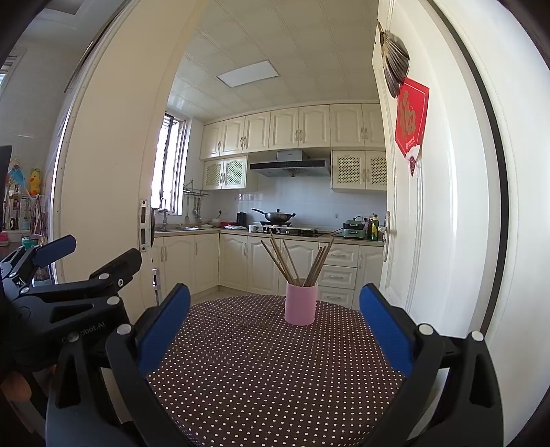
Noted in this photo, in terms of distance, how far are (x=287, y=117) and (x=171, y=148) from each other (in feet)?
5.030

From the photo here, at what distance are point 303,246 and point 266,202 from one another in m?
0.931

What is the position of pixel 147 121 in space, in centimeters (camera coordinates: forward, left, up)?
(44.3, 33.5, 27.1)

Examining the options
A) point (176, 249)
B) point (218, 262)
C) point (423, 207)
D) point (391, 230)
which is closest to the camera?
point (423, 207)

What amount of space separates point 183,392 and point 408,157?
0.889 meters

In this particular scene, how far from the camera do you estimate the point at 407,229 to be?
26.68 inches

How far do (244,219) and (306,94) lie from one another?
176.2 centimetres

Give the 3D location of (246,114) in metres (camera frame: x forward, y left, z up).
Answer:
(2.486, 0.364, 1.421)

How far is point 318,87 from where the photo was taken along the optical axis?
1799 millimetres

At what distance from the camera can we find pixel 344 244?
1.906 metres

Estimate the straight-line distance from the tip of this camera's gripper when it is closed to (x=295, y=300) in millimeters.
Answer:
389

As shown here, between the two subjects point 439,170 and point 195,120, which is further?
point 195,120

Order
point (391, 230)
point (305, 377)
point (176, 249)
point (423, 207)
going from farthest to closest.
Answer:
1. point (176, 249)
2. point (391, 230)
3. point (423, 207)
4. point (305, 377)

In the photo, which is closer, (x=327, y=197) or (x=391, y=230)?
(x=391, y=230)

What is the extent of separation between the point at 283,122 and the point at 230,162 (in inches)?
35.08

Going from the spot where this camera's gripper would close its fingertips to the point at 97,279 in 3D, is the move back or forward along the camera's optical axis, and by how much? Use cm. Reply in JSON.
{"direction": "back", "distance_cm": 4.7}

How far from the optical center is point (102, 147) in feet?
1.090

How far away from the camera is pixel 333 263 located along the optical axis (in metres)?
1.954

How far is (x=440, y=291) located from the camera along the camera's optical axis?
38.1 centimetres

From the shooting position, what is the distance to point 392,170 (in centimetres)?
85.8

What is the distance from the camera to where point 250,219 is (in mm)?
2856

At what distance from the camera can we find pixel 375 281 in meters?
1.780

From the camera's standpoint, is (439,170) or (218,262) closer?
(439,170)

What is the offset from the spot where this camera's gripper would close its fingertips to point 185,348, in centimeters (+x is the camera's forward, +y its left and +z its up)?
(21.3, 17.7, -21.1)

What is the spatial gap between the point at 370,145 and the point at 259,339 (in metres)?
2.097

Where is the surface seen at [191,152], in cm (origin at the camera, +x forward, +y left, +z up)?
(264.2, 113.8, 98.2)

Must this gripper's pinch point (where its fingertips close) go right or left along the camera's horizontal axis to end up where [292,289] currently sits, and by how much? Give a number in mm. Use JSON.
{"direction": "right", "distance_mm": 42}
